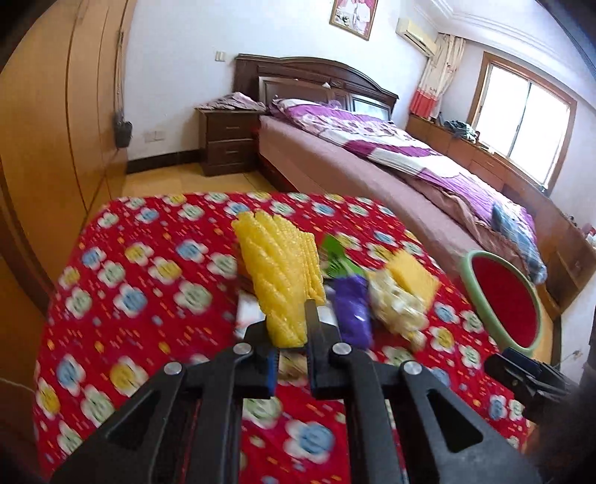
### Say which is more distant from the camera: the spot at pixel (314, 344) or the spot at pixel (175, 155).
the spot at pixel (175, 155)

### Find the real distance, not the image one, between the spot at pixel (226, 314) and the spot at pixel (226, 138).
160.0 centimeters

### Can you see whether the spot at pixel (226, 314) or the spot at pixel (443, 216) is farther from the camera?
the spot at pixel (443, 216)

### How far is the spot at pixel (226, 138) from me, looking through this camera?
149.3 centimeters

